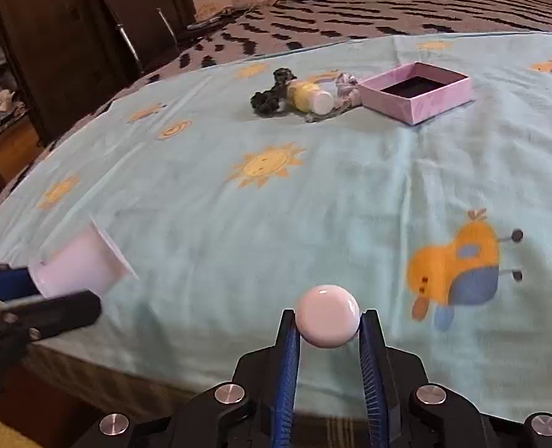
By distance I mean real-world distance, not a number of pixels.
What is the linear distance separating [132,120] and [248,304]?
46.6 centimetres

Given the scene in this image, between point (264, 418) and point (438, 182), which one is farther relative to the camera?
point (438, 182)

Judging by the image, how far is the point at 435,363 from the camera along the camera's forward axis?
0.155m

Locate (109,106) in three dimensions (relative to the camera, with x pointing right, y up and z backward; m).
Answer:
(-0.333, 0.230, -0.674)

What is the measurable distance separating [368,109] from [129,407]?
0.335m

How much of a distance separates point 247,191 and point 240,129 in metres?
0.134

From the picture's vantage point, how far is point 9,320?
5.14 inches

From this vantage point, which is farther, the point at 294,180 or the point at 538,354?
the point at 294,180

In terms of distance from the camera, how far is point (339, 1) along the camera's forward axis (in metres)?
1.221

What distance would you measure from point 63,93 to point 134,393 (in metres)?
1.457

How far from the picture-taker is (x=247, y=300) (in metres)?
0.201

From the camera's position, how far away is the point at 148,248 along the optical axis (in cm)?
25.9

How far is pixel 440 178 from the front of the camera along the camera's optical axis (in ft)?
0.709

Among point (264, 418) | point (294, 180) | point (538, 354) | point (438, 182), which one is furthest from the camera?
point (294, 180)

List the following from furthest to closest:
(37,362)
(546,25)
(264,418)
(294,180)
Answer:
(546,25)
(37,362)
(294,180)
(264,418)

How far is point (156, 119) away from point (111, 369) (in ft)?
1.234

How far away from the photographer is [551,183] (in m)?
0.177

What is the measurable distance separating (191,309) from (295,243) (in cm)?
7.1

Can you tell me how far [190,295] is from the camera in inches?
8.58

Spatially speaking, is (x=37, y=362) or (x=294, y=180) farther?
(x=37, y=362)

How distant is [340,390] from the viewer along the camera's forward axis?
17.2 centimetres

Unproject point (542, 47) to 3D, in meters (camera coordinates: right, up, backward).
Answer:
(0.361, 0.253, -0.390)

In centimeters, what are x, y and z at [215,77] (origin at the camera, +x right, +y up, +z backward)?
(-11.0, 25.2, -62.0)
